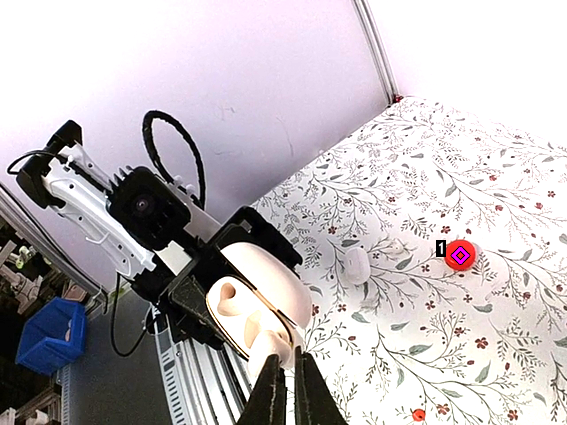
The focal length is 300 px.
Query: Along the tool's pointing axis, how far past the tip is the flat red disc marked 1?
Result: about 25.6 cm
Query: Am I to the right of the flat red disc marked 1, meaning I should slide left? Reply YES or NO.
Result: NO
